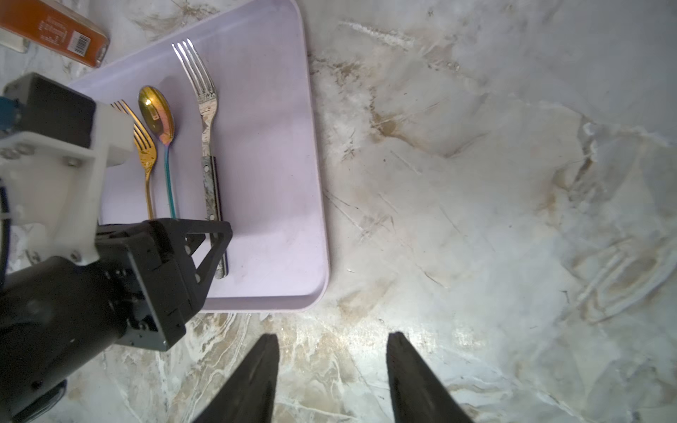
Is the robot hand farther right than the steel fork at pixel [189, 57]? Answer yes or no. Yes
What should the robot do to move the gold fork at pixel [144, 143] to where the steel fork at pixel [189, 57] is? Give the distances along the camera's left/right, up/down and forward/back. Right: 2.3 in, up: 3.2 in, back: 0.5 in
